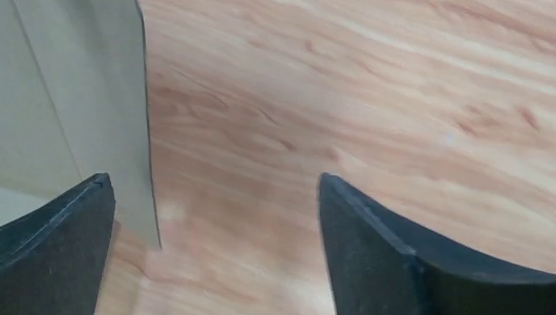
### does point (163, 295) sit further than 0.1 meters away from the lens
yes

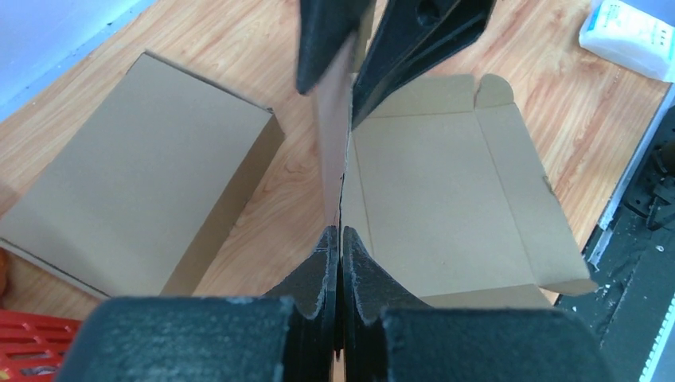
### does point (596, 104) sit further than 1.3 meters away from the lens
no

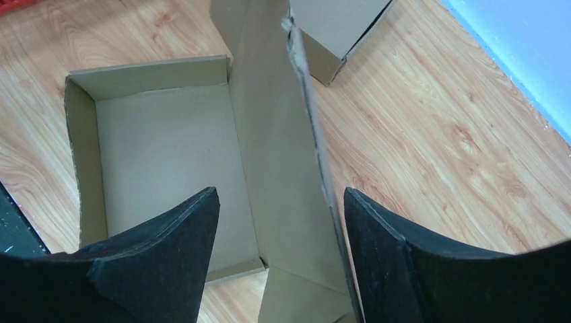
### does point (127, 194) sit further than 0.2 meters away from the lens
yes

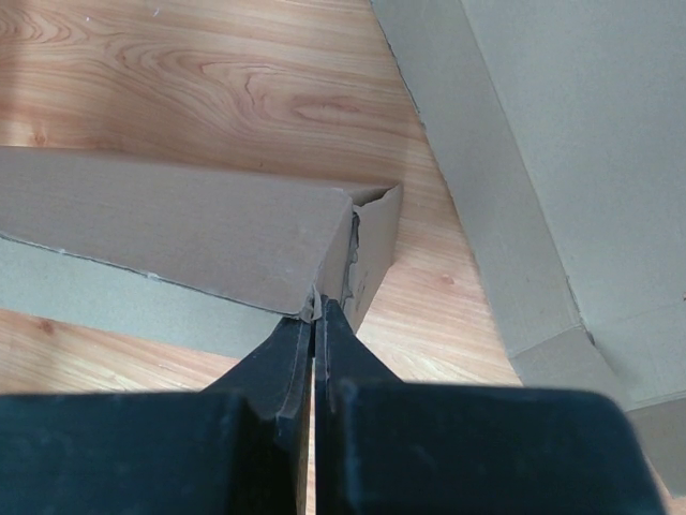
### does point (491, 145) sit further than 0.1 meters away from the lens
yes

